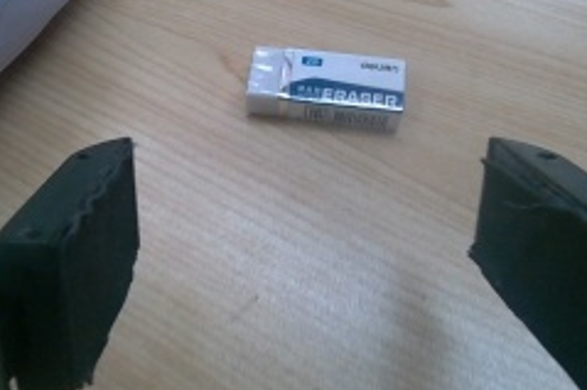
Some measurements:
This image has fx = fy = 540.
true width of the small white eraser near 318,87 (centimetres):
1.9
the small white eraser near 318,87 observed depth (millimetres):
146
